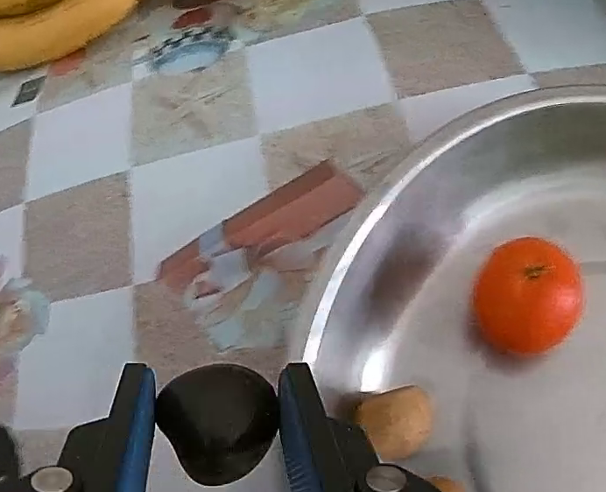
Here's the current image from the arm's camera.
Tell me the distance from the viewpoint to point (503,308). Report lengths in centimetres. 16.7 centimetres.
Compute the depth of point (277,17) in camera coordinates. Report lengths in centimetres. Depth: 28.1 centimetres.
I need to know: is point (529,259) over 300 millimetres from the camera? No
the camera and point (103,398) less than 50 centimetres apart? Yes
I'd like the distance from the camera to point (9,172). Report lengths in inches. Looks like 10.9 inches.
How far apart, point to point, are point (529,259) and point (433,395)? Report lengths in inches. 2.3 inches
